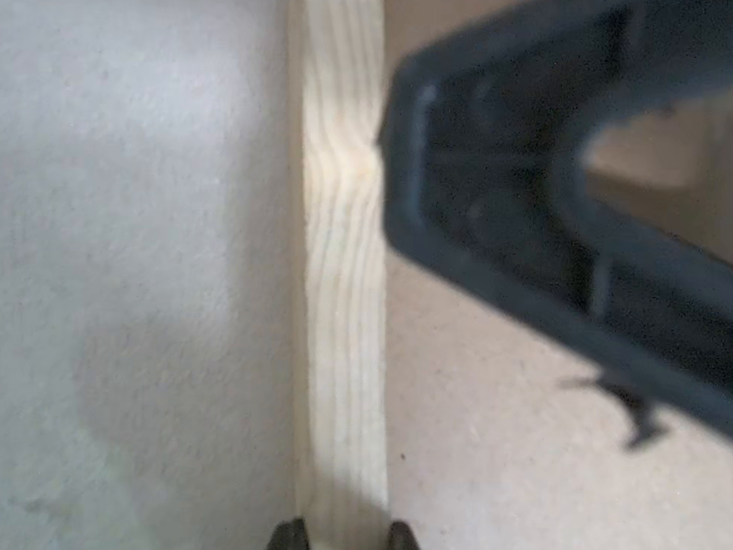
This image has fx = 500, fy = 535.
> What's the depth of point [528, 542] in this frame? [m]
0.120
> Guess how far point [340, 456] is from the lens. [m]
0.086
> i need the depth for point [499, 426]
[m]
0.116
> Can you tell how far point [45, 333] is from the camera? [m]
0.091
> From the camera, how far is point [72, 18]? [m]
0.089
> From where this photo was taken, how far away is point [310, 238]? [m]
0.083
> What's the depth to point [157, 321]? [m]
0.096
